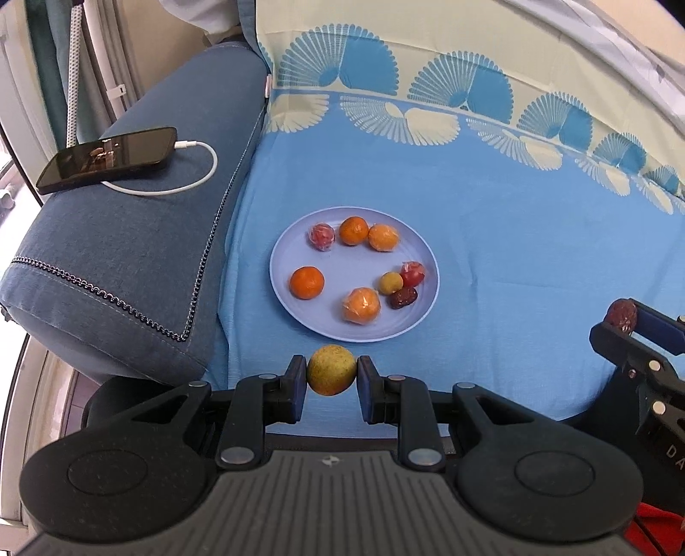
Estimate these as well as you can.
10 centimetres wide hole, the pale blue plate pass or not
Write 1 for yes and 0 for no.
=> 0
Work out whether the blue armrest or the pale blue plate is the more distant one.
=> The pale blue plate.
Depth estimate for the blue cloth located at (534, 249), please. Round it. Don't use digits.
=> Forty-three centimetres.
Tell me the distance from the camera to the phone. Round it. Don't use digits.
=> Twenty-four centimetres.
